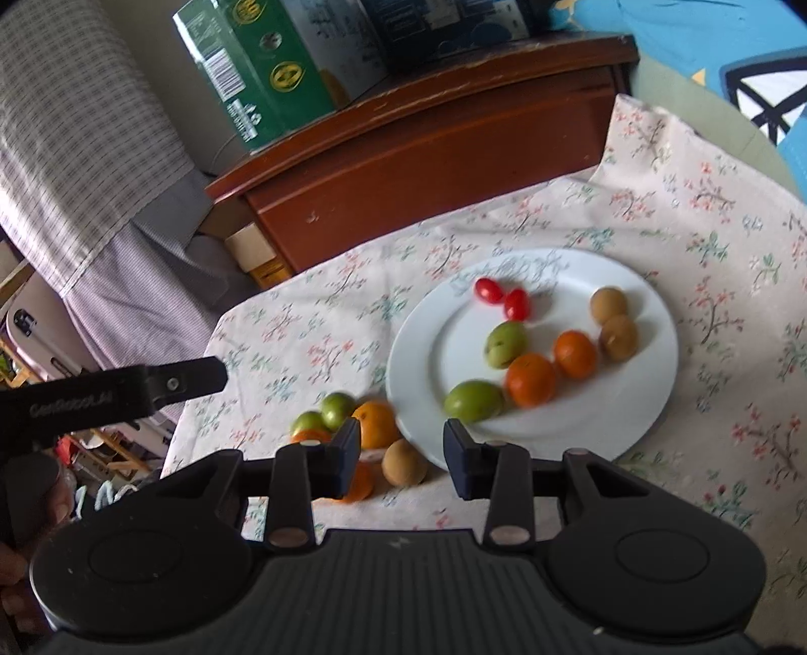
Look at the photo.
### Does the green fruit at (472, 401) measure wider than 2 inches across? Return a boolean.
false

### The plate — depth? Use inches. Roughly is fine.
8 inches

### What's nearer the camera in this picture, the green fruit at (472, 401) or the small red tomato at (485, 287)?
the green fruit

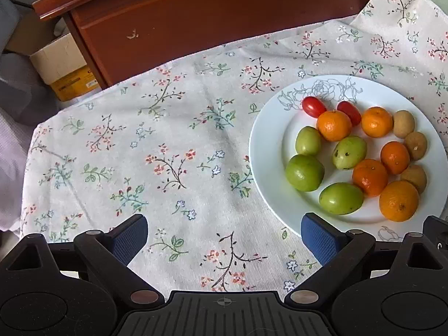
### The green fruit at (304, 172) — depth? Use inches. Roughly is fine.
8 inches

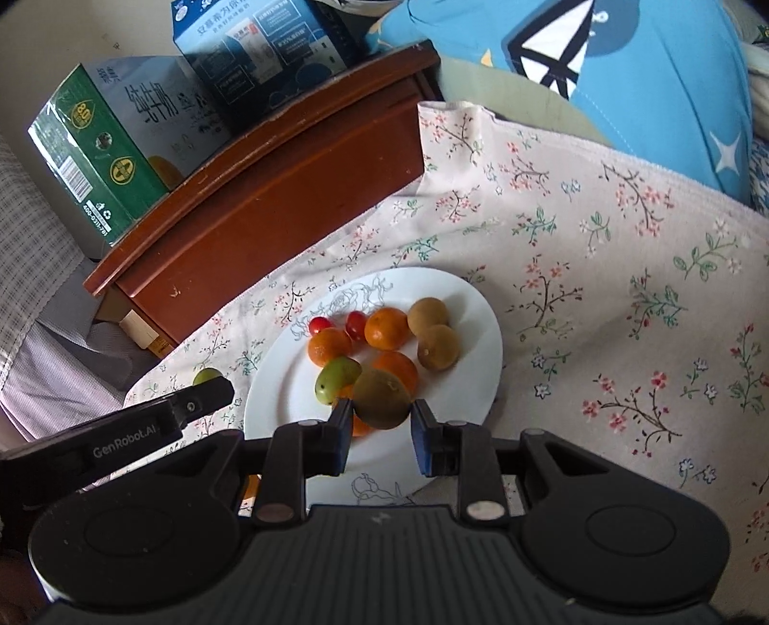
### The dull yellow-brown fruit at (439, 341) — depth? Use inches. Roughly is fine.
9 inches

